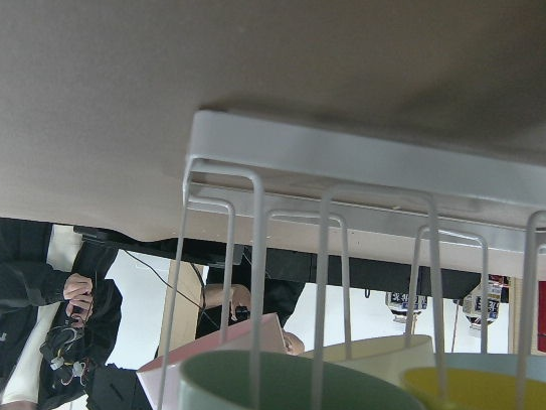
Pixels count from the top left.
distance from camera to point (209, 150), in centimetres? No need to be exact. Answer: Approximately 14 centimetres
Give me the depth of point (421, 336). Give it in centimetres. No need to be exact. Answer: Approximately 25 centimetres
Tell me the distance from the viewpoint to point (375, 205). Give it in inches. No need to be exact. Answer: Approximately 11 inches
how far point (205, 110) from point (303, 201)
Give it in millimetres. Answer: Approximately 137 millimetres
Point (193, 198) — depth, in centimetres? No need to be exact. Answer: Approximately 24 centimetres
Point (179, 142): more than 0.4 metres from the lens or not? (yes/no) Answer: No
